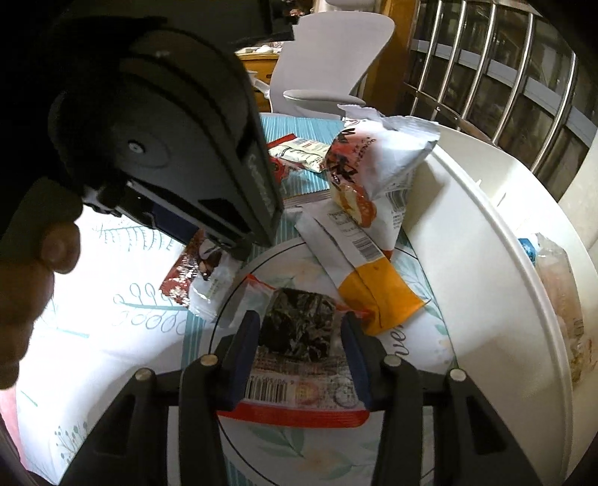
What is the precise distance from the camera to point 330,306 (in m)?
0.125

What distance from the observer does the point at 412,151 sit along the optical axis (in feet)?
0.367

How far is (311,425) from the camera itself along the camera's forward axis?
0.098 meters

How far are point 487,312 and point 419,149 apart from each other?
4.22 inches

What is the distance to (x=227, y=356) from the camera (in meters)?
0.080

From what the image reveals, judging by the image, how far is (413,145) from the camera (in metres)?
0.112

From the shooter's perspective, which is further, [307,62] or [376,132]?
[307,62]

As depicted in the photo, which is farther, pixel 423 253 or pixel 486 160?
pixel 486 160

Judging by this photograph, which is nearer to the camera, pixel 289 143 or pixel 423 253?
pixel 423 253

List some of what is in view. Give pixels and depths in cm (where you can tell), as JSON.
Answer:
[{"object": "round printed mat", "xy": [410, 348], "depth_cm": 13.3}, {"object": "white-and-orange sachet", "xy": [369, 268], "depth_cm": 14.5}, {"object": "pale bagged snack", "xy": [561, 284]}, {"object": "white tub", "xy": [485, 231], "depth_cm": 10.1}]

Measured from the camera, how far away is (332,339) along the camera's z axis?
4.73 inches

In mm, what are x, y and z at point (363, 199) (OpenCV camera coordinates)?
(43, -40, 148)

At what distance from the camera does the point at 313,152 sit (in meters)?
0.241

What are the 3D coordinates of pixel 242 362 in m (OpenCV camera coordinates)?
(-0.023, 0.042, 0.082)

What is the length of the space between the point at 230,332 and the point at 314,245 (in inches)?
3.43

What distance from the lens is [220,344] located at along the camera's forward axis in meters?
0.092

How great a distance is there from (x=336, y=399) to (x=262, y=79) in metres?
1.090

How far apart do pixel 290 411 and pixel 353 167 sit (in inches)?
5.99
